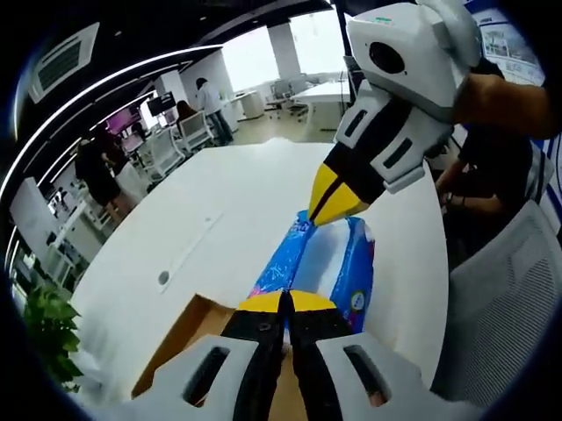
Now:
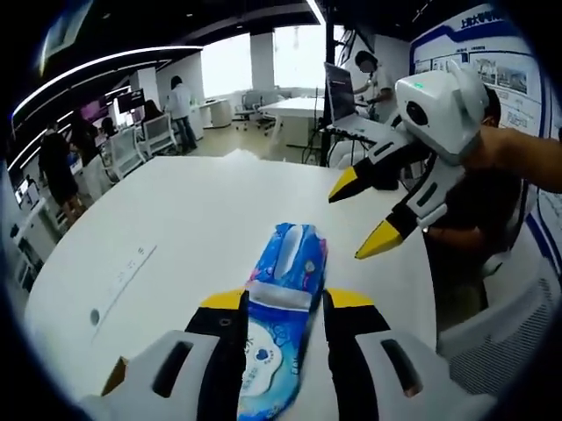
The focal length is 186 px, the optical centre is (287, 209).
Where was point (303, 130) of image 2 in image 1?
[335, 114]
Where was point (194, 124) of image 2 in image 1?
[228, 118]
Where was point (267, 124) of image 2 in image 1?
[299, 110]
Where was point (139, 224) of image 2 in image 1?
[202, 201]
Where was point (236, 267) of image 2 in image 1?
[291, 220]
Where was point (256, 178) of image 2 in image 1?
[300, 157]
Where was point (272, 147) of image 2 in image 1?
[307, 132]
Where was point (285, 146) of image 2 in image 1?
[320, 131]
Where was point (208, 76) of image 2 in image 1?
[233, 71]
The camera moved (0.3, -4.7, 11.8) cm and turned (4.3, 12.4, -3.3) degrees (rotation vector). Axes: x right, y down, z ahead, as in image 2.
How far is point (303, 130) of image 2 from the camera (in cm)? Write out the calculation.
Match in image 1: (335, 114)
Lens distortion: too large to triangulate
Depth by eye ≈ 261.6 cm
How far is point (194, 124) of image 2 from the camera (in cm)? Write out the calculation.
Match in image 1: (228, 118)
Lens distortion: too large to triangulate
Depth by eye ≈ 330.7 cm
